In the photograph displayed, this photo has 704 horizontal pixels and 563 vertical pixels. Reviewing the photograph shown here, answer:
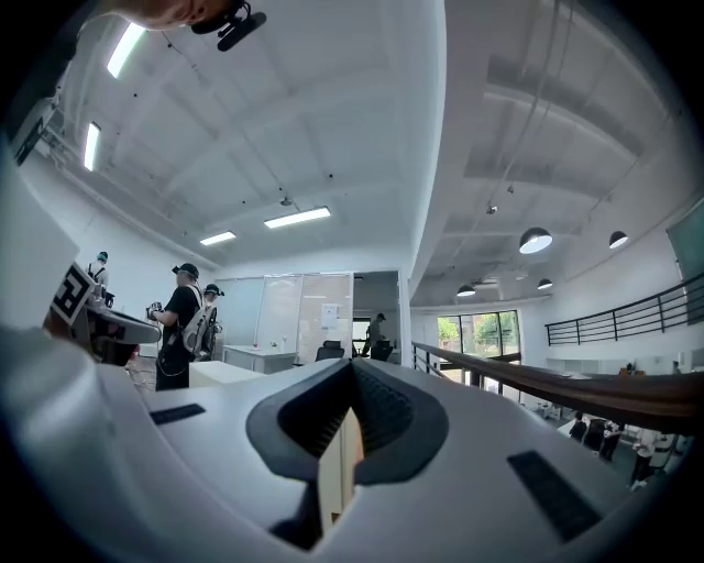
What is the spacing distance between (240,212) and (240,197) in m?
0.359

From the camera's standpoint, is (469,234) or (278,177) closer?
(278,177)

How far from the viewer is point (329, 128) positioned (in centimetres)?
183.0

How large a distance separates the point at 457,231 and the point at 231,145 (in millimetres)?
4718

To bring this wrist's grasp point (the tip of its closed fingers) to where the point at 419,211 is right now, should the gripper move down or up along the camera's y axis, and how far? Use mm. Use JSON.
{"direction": "up", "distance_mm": 826}

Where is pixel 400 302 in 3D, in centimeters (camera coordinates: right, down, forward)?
(84.4, 45.5, 278.7)

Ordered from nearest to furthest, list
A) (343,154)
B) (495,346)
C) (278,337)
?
1. (343,154)
2. (278,337)
3. (495,346)

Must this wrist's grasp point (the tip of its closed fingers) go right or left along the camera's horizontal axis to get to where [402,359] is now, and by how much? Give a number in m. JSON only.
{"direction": "right", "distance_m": 0.828}

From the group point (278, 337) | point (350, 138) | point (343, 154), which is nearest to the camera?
point (350, 138)

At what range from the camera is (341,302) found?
3.053m

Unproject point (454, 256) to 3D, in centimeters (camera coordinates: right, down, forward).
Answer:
(293.0, -57.3, 427.5)

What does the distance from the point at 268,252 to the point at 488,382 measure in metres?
8.259

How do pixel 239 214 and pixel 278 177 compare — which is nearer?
pixel 278 177

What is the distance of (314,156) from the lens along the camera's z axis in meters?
2.249

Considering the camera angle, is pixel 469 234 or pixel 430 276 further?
pixel 430 276

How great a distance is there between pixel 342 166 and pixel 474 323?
20.656 ft

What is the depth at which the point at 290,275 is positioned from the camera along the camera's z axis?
11.456 ft

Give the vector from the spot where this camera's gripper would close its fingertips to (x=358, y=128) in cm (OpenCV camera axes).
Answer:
(8.6, -210.7, 172.2)

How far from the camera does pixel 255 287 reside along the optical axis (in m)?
3.626

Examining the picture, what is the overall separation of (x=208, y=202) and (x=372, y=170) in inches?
146.13

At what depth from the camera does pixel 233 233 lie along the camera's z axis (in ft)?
9.191

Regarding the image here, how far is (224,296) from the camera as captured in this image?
12.404 feet

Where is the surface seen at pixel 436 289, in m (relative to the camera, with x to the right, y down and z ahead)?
(2.766, 0.429, 5.109)

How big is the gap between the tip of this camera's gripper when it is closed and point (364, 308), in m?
5.489

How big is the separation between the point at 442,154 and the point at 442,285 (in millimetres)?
5041

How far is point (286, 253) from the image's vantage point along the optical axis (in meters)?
3.752

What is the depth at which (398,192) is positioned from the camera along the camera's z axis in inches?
109.56
